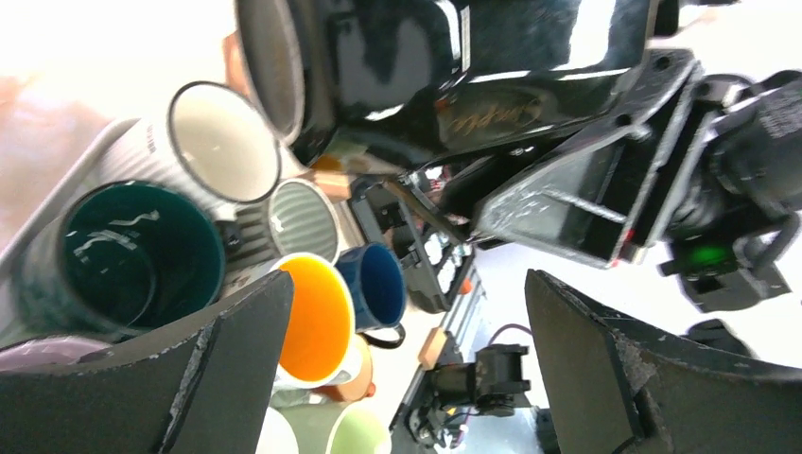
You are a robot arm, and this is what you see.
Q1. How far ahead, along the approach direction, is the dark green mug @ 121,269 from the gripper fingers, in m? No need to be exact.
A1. Approx. 0.08 metres.

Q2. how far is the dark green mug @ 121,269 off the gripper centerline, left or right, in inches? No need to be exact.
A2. Approximately 8 inches to the left.

